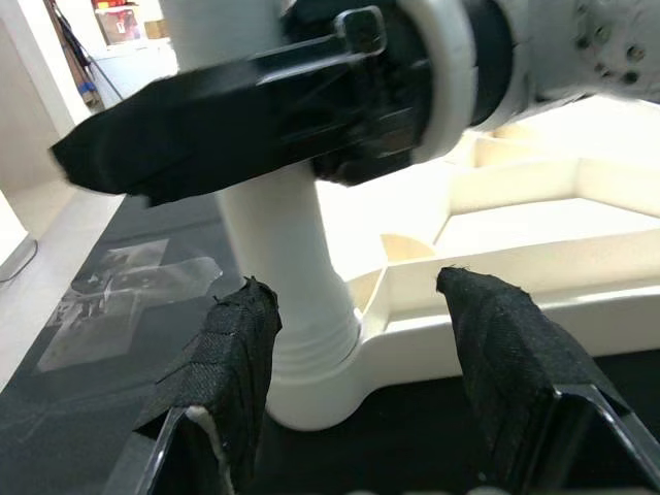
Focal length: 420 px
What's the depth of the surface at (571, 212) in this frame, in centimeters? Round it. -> 33 cm.
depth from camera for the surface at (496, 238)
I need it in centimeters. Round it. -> 31 cm.
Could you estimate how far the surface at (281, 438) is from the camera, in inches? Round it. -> 7 in.
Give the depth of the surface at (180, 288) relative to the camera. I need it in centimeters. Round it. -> 31 cm.
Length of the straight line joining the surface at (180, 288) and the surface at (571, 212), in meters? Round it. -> 0.31 m.
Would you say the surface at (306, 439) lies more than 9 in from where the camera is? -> No.
